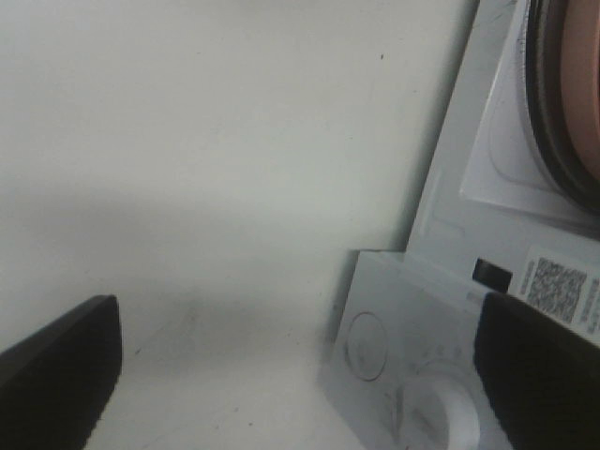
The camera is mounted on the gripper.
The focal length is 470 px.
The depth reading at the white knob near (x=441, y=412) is 19.7 cm.
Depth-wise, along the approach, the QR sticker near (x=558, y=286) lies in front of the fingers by 5.5 cm.
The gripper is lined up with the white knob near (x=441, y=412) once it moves 6.0 cm to the right and 7.9 cm down.
